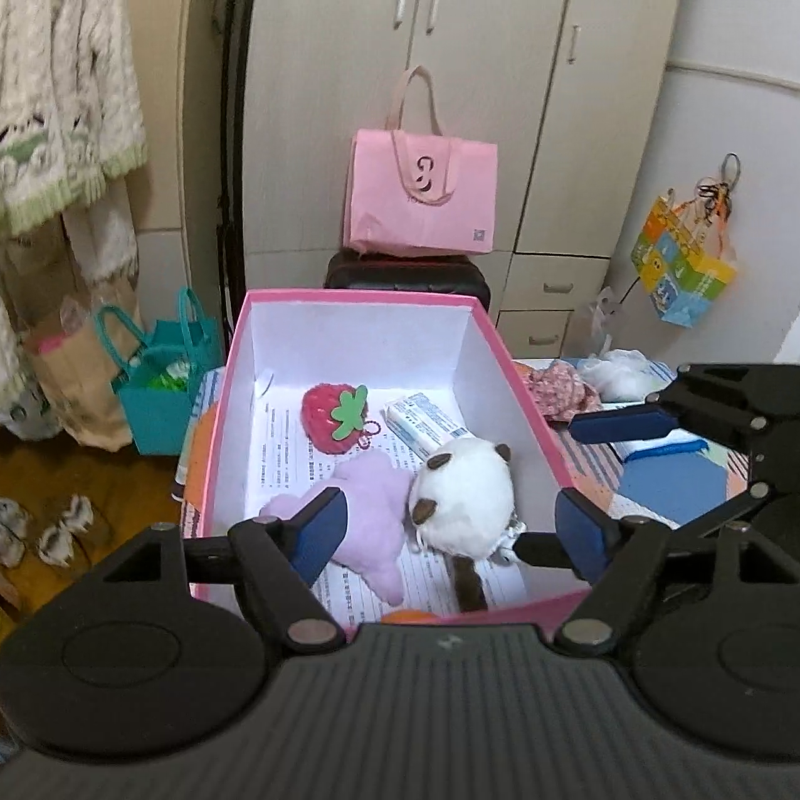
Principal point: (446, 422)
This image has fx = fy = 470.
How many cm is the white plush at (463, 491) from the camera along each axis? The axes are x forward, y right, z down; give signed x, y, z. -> [30.3, 1.1, 6.8]
